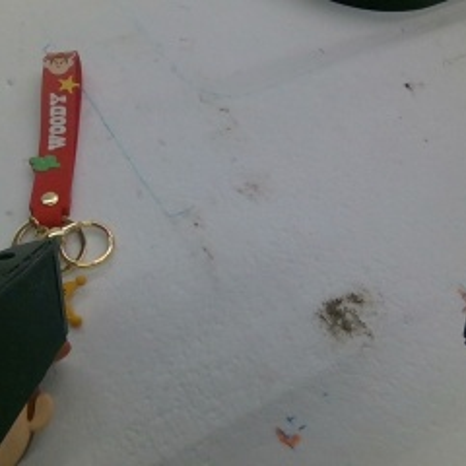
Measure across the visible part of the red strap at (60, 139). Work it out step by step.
Actual size ~ 1.7 cm
Endpoints: (41, 137), (76, 141)
Size in pixels = sqrt((76 - 41)**2 + (141 - 137)**2) = 35 px
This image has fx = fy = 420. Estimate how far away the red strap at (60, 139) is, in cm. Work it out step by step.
Depth = focal length * actual size / size in pixels = 420 * 1.7 / 35 = 20.4 cm
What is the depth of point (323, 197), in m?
0.204
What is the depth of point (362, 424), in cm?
15.2
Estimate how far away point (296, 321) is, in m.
0.170
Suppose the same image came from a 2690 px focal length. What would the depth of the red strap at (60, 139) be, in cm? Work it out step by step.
Depth = focal length * actual size / size in pixels = 2690 * 1.7 / 35 = 130.7 cm
